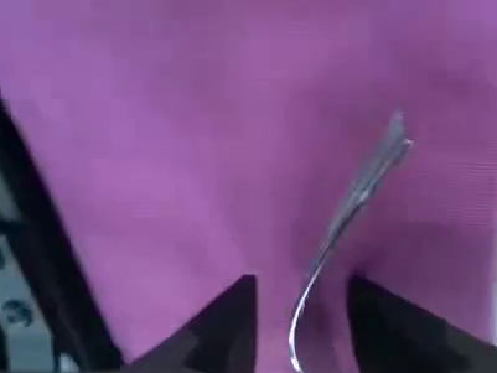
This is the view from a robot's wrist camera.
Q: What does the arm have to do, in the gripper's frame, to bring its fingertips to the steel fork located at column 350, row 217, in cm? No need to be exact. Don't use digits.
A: One centimetre right, two centimetres up, zero centimetres back
